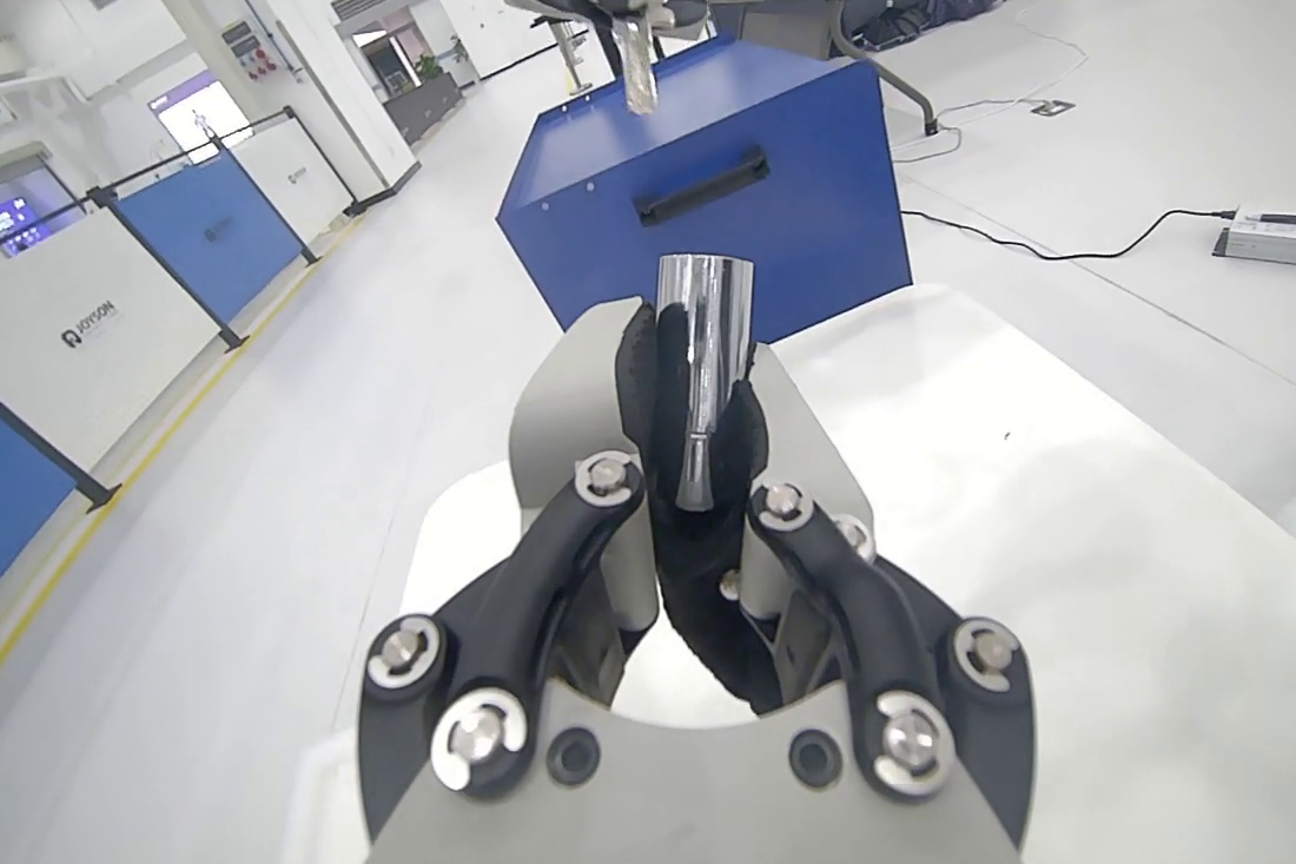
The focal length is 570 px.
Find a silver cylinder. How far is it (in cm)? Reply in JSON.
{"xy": [712, 287], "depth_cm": 11.2}
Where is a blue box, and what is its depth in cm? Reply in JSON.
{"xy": [764, 157], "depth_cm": 56.0}
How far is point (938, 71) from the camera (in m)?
3.263
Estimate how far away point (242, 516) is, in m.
1.957
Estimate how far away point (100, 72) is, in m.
4.150
